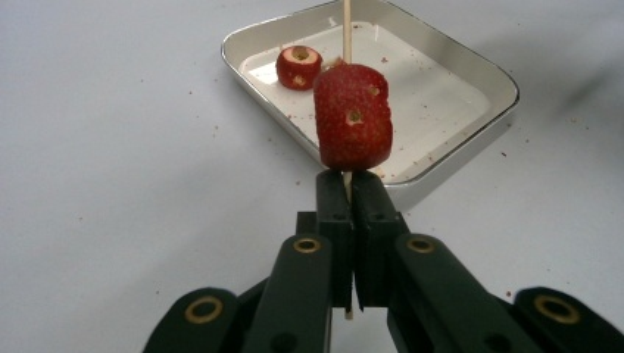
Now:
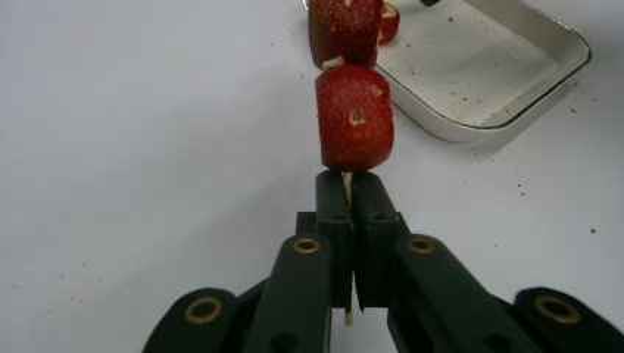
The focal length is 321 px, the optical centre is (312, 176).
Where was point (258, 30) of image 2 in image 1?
[178, 78]
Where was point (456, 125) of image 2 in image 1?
hidden
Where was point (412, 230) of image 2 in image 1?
hidden
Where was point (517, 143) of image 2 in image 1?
[438, 194]
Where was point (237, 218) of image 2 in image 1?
[109, 296]
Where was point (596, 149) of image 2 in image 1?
[524, 197]
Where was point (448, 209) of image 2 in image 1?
hidden
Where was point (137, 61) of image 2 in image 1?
[39, 116]
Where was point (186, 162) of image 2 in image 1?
[66, 231]
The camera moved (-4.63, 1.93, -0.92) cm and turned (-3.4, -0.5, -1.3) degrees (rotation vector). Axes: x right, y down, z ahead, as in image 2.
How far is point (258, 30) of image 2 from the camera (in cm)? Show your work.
Same point in image 1: (178, 78)
Lens distortion: small
Corrected for the turn = (178, 78) rotated by (3.4, 0.5, 1.3) degrees = (181, 54)
Disparity in x = 181 - 258 = -77 px
Pixels from centre = 181 - 312 = -131 px
Depth = (focal length × move right - pixels from centre × move ahead) / disparity = (321 × (-4.63) - (-131) × (-0.92)) / (-77) = (-1486.23 - 120.52) / (-77) = -1606.75 / (-77) = 20.9 cm
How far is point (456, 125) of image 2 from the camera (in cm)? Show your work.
Same point in image 1: hidden, so can't triangulate
Depth by eye ≈ 15.2 cm
